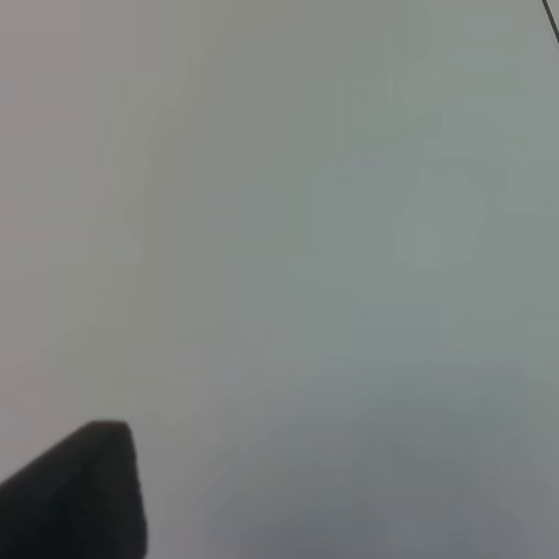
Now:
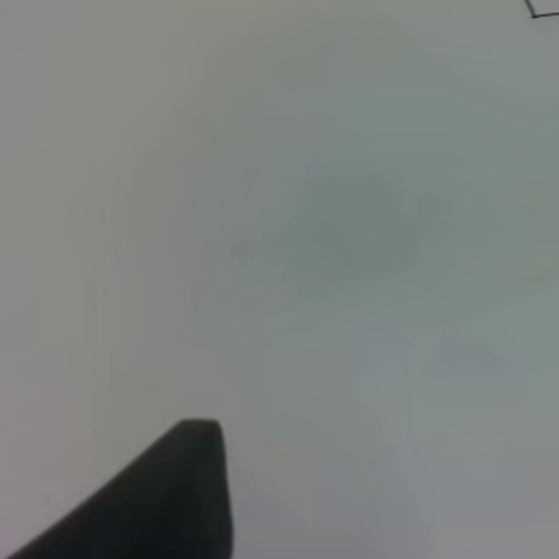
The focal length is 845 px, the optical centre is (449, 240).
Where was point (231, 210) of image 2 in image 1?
[279, 405]
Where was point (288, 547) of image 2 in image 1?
out of view
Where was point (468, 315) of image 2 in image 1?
[535, 531]
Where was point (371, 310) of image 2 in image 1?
[432, 530]
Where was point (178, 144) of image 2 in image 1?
[217, 319]
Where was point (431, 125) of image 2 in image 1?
[484, 278]
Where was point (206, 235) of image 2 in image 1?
[255, 440]
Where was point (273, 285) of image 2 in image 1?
[329, 502]
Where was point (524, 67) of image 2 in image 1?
out of view
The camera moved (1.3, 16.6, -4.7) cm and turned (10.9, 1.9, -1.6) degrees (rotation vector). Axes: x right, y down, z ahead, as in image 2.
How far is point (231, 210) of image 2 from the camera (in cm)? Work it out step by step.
Same point in image 1: (279, 405)
Lens distortion: small
Without the rotation = (279, 405) rotated by (-10.9, -1.9, 1.6) degrees = (232, 577)
Shift in y = 577 - 210 = 367 px
Pixels from centre = 577 - 240 = 337 px
Depth = (focal length * move down - pixels from centre * move ahead) / shift = (845 * 16.6 - 337 * (-4.7)) / 367 = (14027 - (-1583.9)) / 367 = 15610.9 / 367 = 42.5 cm
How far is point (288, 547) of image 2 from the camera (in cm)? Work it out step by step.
Same point in image 1: out of view, so can't triangulate
Depth by eye: about 32.9 cm
